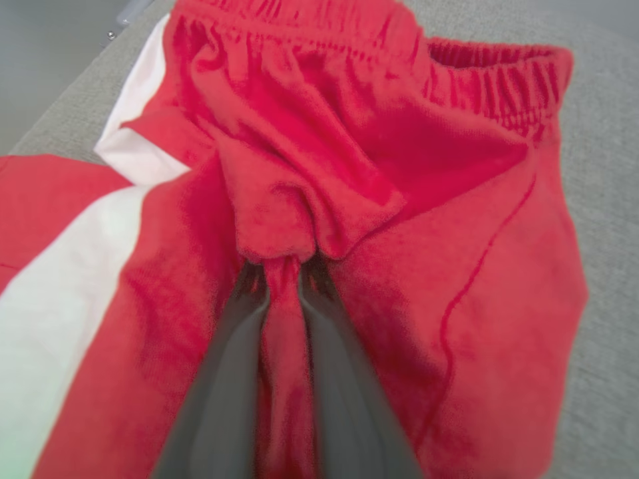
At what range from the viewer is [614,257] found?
0.102 metres

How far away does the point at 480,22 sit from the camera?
0.142 metres

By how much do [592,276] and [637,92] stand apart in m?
0.086

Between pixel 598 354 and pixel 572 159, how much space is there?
6.4cm

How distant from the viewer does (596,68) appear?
0.435 feet

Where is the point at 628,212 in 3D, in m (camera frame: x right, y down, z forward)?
(0.099, -0.009, 0.108)

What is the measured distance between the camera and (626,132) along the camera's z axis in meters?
0.120

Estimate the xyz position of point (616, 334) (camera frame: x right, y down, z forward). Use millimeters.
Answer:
(83, 26, 95)

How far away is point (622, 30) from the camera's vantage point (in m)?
0.145

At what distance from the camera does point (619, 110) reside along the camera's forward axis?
12.4 centimetres

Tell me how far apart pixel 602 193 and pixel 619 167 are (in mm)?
14

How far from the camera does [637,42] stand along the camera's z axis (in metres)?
0.141

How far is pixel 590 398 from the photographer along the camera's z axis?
0.292 ft

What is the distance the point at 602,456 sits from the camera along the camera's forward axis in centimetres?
8.5

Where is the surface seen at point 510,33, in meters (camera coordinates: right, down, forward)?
(0.081, -0.088, 0.139)
